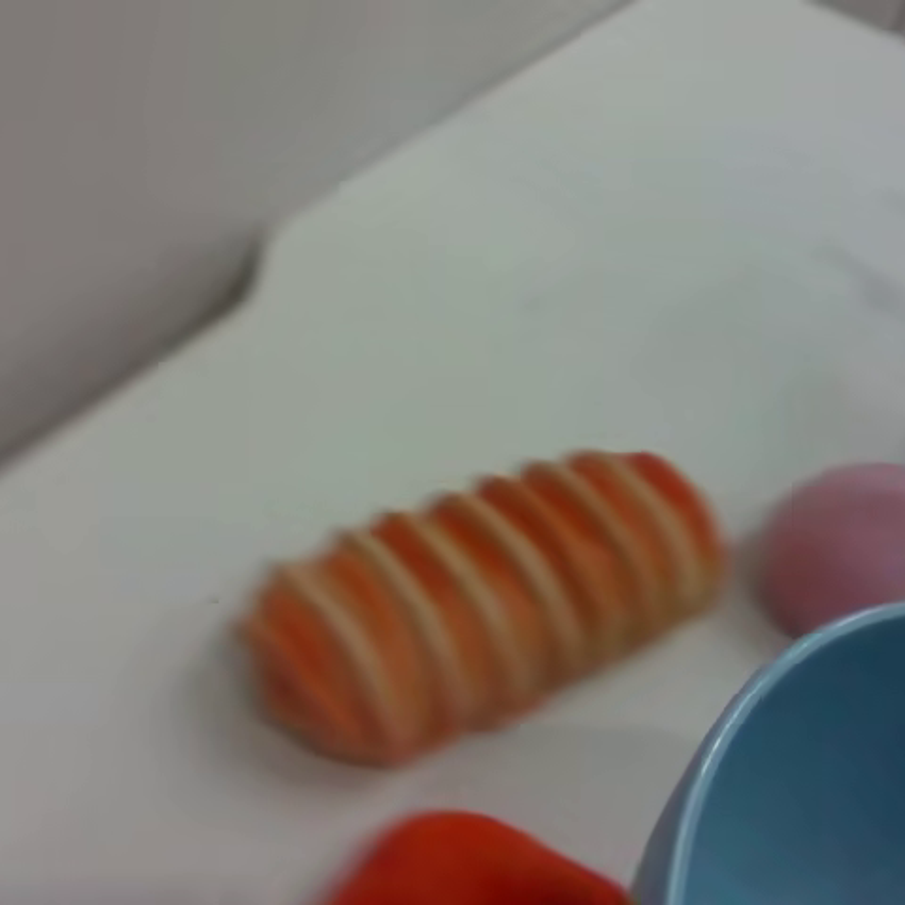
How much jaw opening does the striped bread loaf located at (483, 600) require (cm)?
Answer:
6.3
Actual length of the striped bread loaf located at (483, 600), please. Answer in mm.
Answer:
142
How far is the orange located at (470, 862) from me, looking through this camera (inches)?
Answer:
9.2
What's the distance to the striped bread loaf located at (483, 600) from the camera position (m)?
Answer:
0.300
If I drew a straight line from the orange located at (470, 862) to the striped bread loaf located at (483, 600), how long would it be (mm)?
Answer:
81
